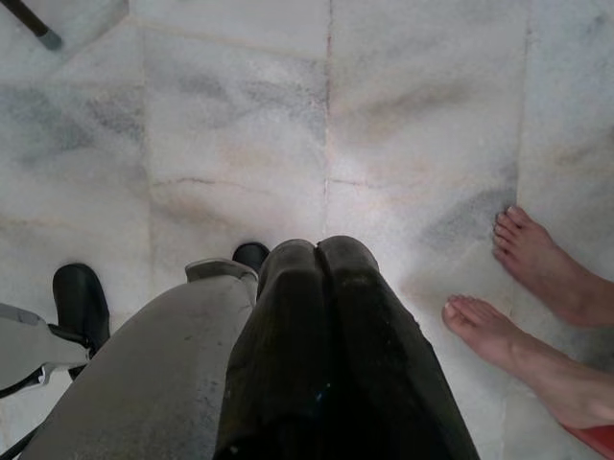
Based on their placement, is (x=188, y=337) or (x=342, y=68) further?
(x=342, y=68)

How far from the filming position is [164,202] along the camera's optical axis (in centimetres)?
60.1

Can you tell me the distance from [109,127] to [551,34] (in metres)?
0.707

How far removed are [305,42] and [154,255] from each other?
0.405 m

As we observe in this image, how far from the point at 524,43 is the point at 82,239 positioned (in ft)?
2.496

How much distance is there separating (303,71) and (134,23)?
0.858 ft

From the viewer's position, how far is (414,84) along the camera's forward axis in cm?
60.3

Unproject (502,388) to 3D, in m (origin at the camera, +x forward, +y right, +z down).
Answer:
(0.639, 0.330, 0.274)

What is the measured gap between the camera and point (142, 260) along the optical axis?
607 mm

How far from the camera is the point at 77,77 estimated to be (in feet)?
1.904

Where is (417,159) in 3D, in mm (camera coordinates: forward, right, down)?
(611, 179, -103)

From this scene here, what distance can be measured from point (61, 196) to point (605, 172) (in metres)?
0.865

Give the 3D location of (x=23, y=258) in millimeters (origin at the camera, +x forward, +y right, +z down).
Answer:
(600, -438, 53)

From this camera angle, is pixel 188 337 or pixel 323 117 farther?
pixel 323 117

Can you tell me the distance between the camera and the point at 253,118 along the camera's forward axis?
0.597m

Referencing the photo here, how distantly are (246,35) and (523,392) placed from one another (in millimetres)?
729

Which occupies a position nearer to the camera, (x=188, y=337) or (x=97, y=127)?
(x=188, y=337)

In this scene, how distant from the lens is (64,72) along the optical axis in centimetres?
57.9

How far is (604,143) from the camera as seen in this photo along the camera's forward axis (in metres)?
0.620

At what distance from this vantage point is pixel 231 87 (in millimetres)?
592

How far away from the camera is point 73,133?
0.588m
